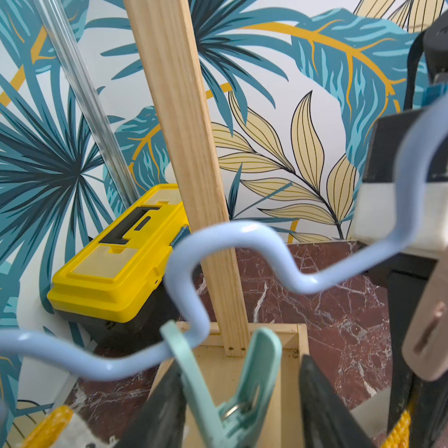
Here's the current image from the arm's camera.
how far up or down should you move the gripper, in its own frame, to line up on the green clip at pixel (240,431), in mm?
down: 10 millimeters
